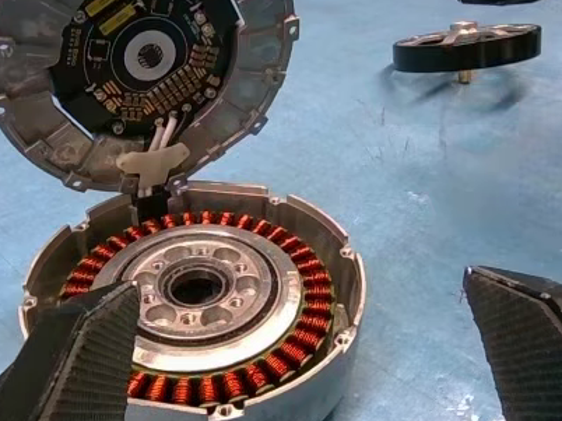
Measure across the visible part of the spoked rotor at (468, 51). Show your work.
Physical span ≈ 7.8 cm
Opposite edges: (393, 48), (537, 54)
Span in pixels = √((537 − 393)² + (54 − 48)²) = 144 px
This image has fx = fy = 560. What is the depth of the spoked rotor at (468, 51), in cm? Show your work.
Distance = focal length × physical span ÷ span in pixels = 560 × 7.8 ÷ 144 = 30.3 cm
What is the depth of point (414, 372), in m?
0.163
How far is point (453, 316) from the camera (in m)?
0.180
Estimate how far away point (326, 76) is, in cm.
33.0
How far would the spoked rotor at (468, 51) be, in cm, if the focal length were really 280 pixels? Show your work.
Distance = focal length × physical span ÷ span in pixels = 280 × 7.8 ÷ 144 = 15.2 cm
